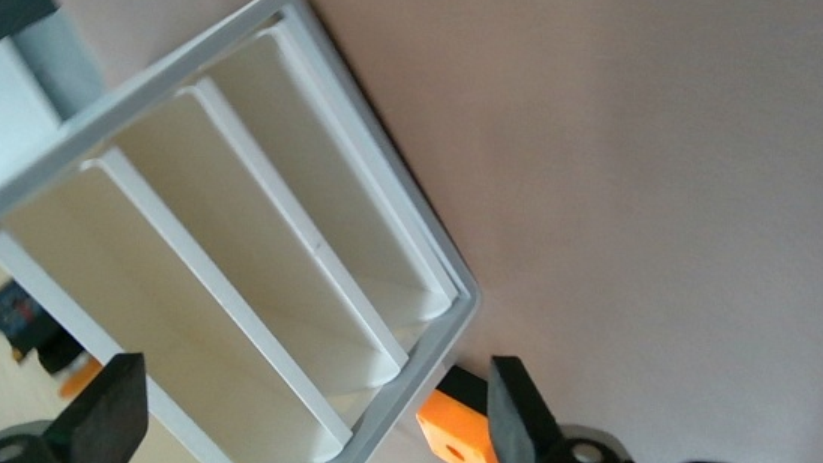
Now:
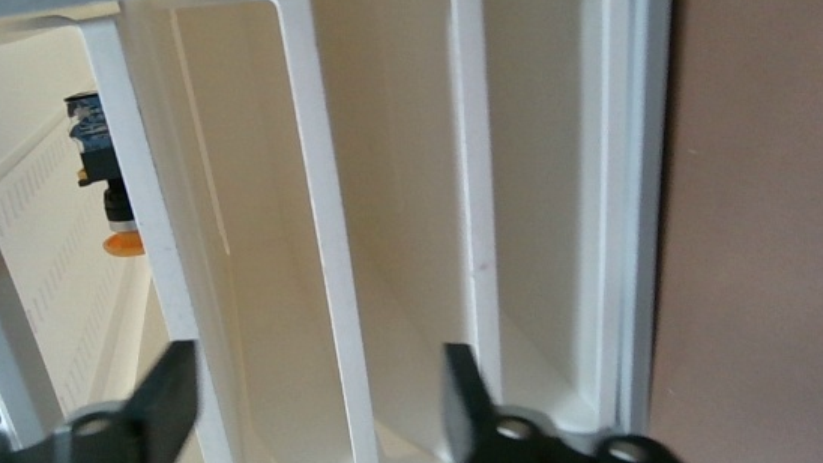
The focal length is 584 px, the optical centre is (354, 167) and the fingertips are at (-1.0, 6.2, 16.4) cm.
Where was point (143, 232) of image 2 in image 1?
[95, 352]
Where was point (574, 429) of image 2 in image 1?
[439, 313]
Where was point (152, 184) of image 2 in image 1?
[83, 317]
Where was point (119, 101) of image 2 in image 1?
[33, 278]
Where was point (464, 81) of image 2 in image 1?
[239, 144]
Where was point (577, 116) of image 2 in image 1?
[319, 125]
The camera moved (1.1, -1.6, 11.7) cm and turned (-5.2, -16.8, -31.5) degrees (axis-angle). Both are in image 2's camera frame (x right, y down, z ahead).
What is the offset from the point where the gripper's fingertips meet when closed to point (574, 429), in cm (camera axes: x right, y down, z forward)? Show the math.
Same point in image 1: (439, 313)
Lens distortion: small
Corrected for the turn = (439, 313) rotated by (5.2, 16.8, 31.5) degrees = (531, 339)
Disparity in y = 339 - 429 = -90 px
Pixels from centre = 339 - 167 = 172 px
Depth = (focal length · move down - pixels from centre · move ahead) / disparity = (584 · (-1.6) - 172 · 11.7) / (-90) = (-934.4 - 2012.4) / (-90) = -2946.8 / (-90) = 32.7 cm
Right of the camera ≈ 12.4 cm
Down from the camera ≈ 14.8 cm
From the fingertips = (right, down, depth) - fingertips = (12.4, 14.8, 32.7) - (-1.0, 6.2, 16.4) = (13.4, 8.6, 16.3) cm
If I closed now, would that point be between the fingertips? no
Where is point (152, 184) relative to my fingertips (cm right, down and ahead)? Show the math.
Same point in image 1: (83, 317)
Lens distortion: small
Corrected for the turn = (83, 317) rotated by (5.2, 16.8, 31.5) degrees = (245, 150)
Disparity in x = 245 - 152 = 93 px
Pixels from centre = 245 - 354 = -109 px
Depth = (focal length · move right - pixels from centre · move ahead) / disparity = (584 · 1.1 - (-109) · 11.7) / 93 = (642.4 - (-1275.3)) / 93 = 1917.7 / 93 = 20.6 cm
Right of the camera = (x - centre x) · depth / focal length = (152 - 354) · 20.6 / 584 = -7.1 cm
Down from the camera = (y - centre y) · depth / focal length = (184 - 167) · 20.6 / 584 = 0.6 cm
From the fingertips = (right, down, depth) - fingertips = (-7.1, 0.6, 20.6) - (-1.0, 6.2, 16.4) = (-6.1, -5.6, 4.2) cm
If I closed now, would that point be between the fingertips? no
